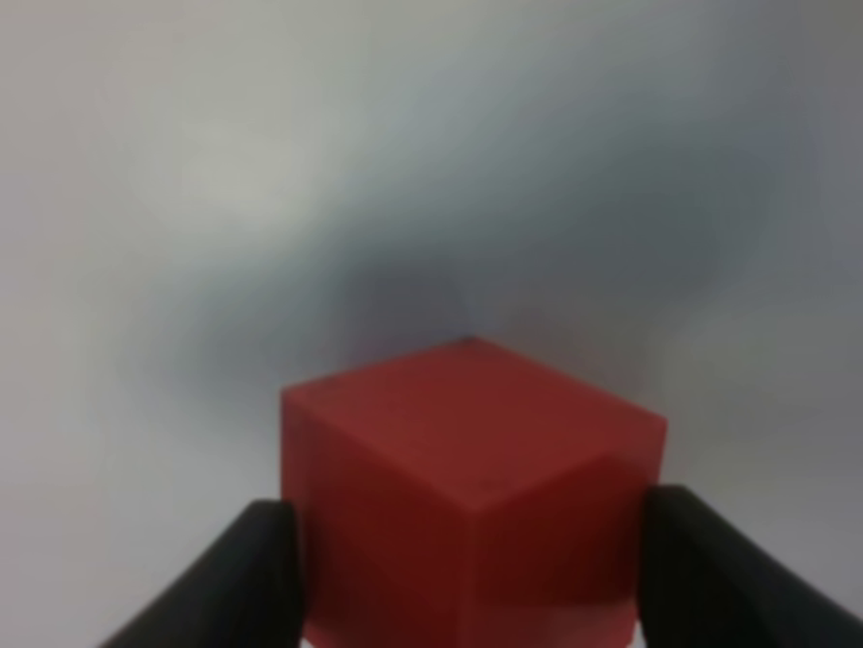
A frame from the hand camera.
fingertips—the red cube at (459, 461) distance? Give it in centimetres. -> 1.7 cm
